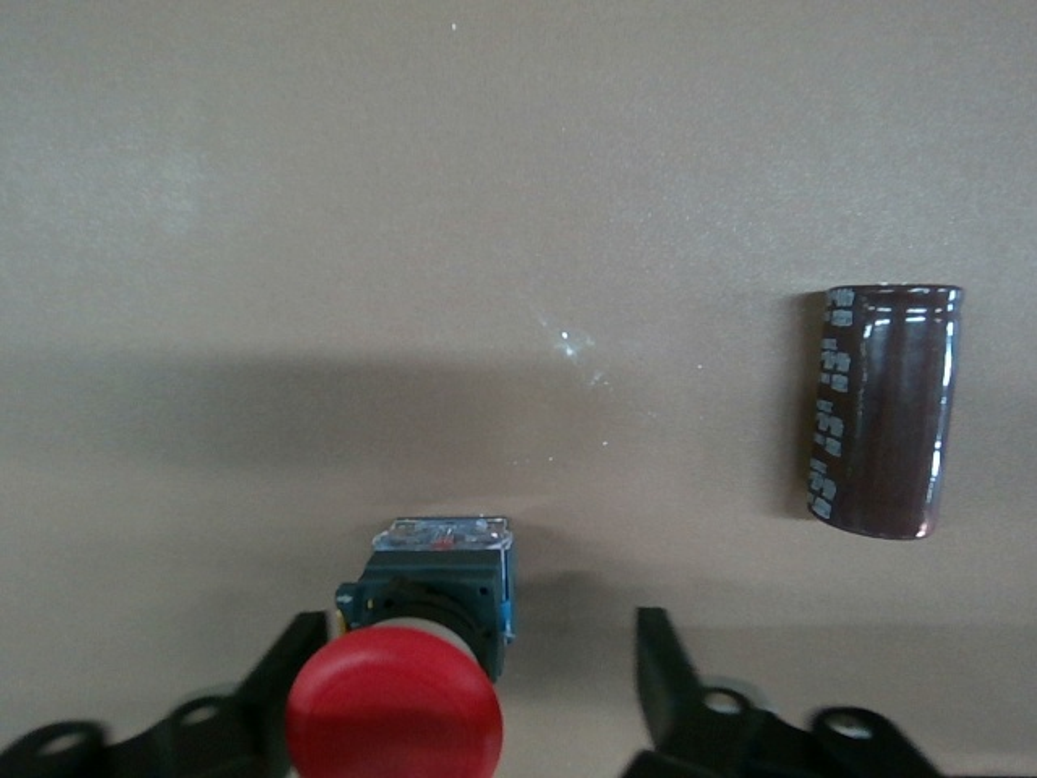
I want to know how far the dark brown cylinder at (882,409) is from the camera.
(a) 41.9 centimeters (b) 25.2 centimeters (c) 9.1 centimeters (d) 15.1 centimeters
d
